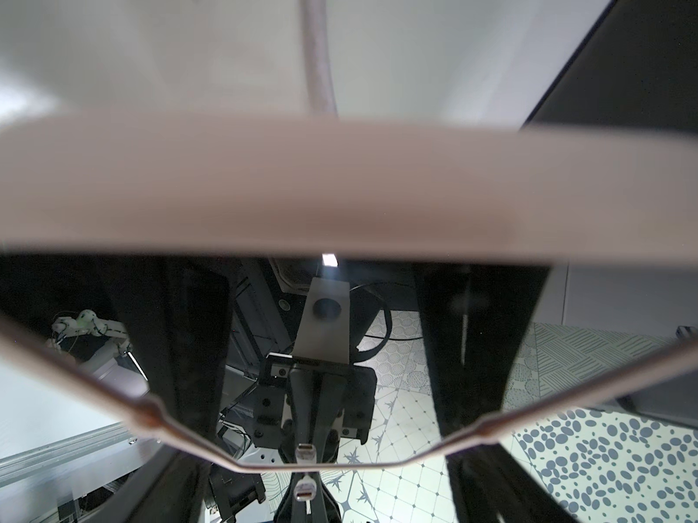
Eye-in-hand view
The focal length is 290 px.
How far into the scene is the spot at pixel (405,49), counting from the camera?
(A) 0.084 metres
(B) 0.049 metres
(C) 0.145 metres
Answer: (A)
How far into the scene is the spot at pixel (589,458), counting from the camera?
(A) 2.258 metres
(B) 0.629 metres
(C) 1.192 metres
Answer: (B)
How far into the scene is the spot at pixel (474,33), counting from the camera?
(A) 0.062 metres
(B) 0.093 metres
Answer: (B)
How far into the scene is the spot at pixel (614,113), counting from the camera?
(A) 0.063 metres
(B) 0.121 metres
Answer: (B)
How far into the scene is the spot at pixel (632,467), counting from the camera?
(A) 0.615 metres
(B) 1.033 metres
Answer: (A)
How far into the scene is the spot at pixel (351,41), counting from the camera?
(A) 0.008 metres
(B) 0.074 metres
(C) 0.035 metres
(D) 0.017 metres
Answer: (B)
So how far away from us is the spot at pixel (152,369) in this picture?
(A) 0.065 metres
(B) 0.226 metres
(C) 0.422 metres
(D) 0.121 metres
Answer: (A)
